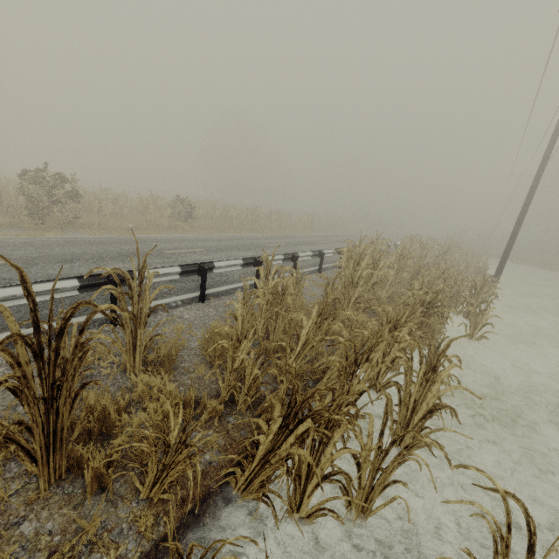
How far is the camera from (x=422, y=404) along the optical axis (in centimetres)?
353

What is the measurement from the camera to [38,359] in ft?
6.51

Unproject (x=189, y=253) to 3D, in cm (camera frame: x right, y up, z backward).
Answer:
(-331, 95, -1034)

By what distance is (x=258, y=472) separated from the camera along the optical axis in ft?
8.75

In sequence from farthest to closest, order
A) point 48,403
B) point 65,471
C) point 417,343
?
point 417,343 → point 65,471 → point 48,403

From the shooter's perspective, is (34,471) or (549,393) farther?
(549,393)

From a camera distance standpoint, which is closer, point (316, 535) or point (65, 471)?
point (65, 471)

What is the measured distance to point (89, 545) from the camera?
2.17 metres

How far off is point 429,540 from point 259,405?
2.32 meters

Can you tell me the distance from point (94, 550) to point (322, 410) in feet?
6.74

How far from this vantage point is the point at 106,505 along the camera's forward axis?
94.9 inches

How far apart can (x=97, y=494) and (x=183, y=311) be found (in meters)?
3.94

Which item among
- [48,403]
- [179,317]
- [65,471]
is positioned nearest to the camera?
[48,403]

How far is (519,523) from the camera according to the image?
3338 mm

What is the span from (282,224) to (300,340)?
79.2ft

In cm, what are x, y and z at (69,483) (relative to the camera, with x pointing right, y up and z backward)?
(-188, -182, -250)

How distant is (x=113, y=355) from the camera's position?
14.2 ft

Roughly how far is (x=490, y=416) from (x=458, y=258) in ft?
54.7

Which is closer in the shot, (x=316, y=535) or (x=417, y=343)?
(x=316, y=535)

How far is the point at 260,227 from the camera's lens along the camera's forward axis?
2344cm

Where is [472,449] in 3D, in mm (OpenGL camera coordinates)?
(3004, -2638, -4340)
